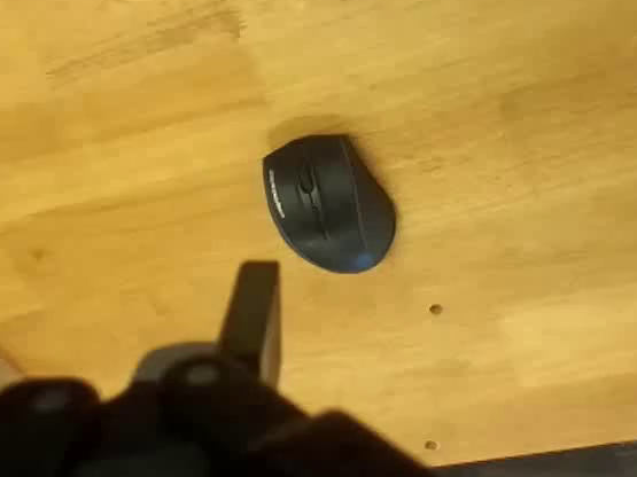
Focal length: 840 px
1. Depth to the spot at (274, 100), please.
51.0cm
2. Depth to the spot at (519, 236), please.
53.9cm
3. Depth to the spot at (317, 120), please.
51.3cm
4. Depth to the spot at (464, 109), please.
49.5cm
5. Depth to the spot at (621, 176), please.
50.4cm
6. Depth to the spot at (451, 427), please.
64.4cm
